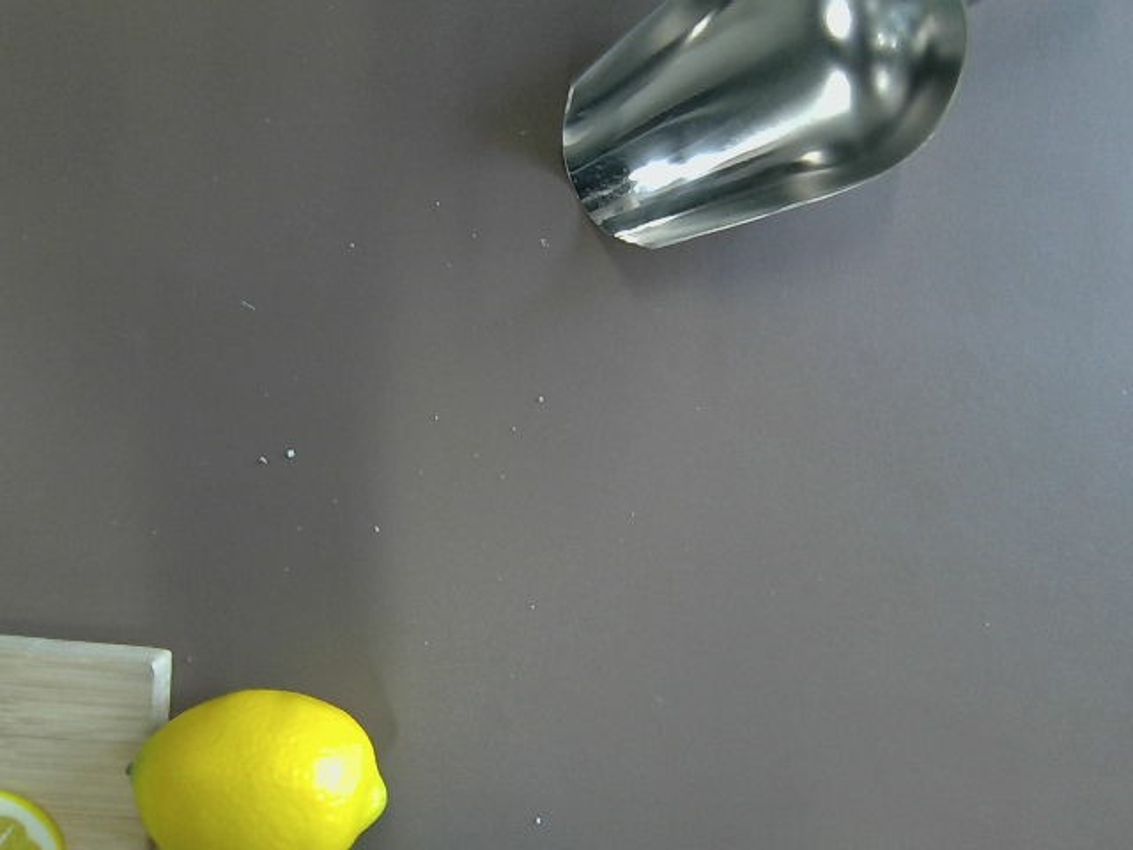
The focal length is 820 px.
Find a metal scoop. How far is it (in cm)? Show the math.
Pixel: (760, 114)
Opposite edges: (562, 123), (937, 123)
Size in pixels = 937 - 562 = 375 px
Actual size ≈ 13.8 cm
Distance from the camera = focal length × actual size / size in pixels = 820 × 13.8 / 375 = 30.2 cm
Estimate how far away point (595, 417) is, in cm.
34.0
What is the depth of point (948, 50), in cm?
29.4
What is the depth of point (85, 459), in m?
0.33
